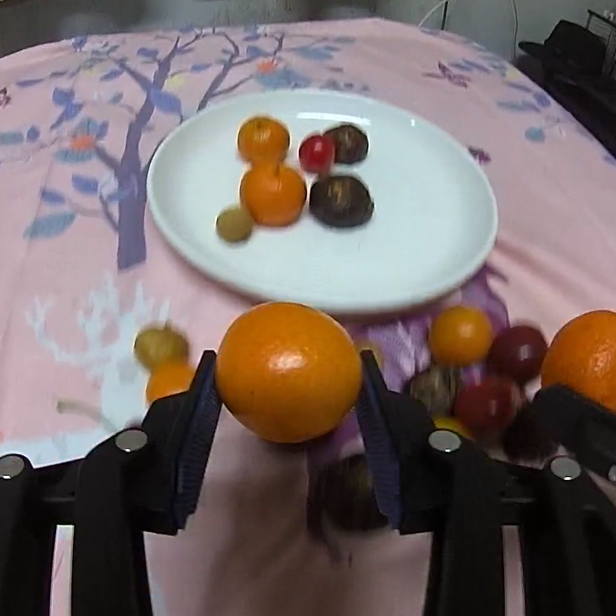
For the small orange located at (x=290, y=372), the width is 3.8 centimetres.
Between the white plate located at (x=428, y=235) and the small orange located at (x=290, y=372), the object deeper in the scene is the white plate.
